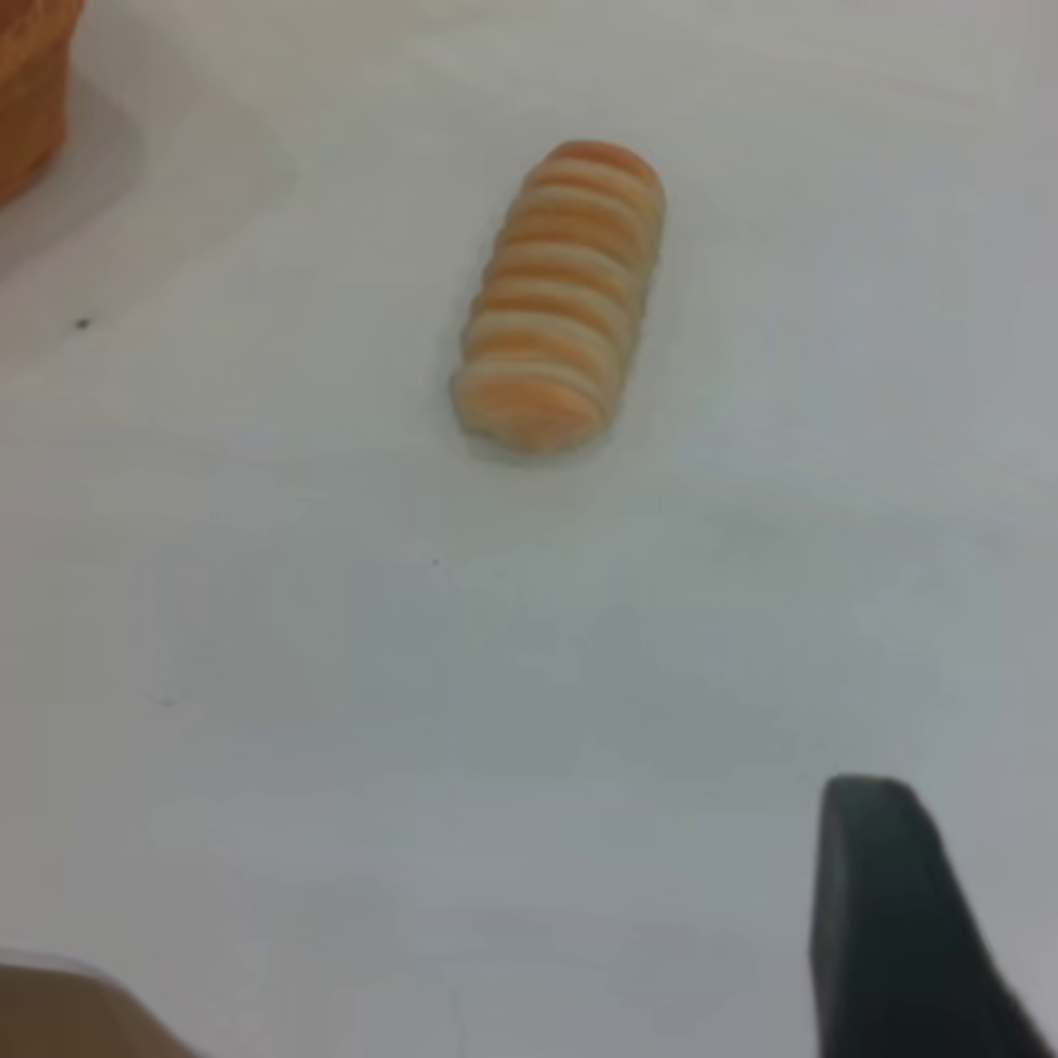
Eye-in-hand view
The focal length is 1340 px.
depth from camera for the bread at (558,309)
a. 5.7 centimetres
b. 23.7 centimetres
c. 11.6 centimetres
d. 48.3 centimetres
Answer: d
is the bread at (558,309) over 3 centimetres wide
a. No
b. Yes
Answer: b
